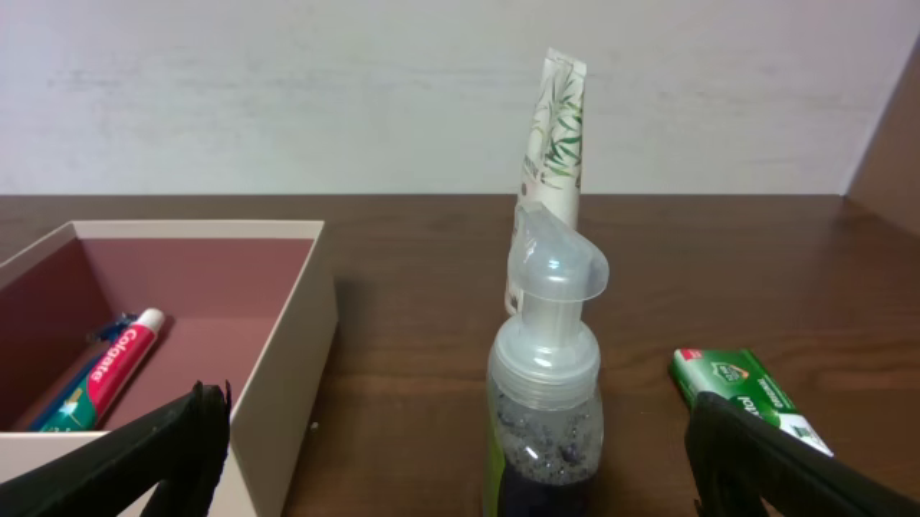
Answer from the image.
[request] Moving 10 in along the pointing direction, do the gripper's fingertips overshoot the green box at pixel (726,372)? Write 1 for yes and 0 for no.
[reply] 1
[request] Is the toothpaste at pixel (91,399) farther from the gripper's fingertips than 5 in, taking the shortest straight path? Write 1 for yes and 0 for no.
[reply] 1
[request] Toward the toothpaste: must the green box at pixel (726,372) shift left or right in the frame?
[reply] Left.
